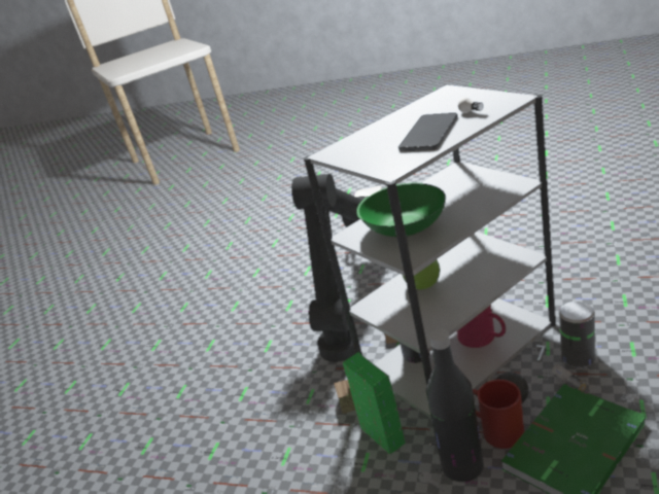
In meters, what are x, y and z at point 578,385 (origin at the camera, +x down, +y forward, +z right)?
(0.264, 1.224, 0.475)

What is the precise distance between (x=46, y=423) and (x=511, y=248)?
1145 millimetres

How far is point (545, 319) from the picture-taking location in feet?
4.651

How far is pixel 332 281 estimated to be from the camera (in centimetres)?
141.9

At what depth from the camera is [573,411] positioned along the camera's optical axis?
1.170 meters

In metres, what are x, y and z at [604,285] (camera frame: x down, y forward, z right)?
(0.090, 1.486, 0.639)

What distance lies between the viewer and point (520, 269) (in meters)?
1.305

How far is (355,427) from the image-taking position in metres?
1.284

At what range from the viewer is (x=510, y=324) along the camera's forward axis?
4.689ft

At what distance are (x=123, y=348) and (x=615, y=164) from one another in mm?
1543

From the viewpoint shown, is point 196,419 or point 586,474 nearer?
point 586,474

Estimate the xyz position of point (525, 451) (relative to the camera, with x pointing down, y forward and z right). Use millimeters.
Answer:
(357, 1119, 342)

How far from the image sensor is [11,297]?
6.931 feet

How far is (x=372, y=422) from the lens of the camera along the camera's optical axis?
1207mm

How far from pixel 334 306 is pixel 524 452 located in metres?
0.503

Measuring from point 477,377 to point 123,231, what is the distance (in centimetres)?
153.9

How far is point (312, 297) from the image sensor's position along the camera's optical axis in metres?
1.715

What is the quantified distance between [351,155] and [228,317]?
77.2 centimetres

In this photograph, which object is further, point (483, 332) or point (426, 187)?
point (483, 332)

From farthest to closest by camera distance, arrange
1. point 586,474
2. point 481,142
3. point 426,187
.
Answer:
point 481,142 → point 426,187 → point 586,474

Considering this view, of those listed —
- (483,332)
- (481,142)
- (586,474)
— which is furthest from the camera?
(481,142)

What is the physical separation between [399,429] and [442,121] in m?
0.570

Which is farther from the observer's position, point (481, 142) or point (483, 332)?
point (481, 142)
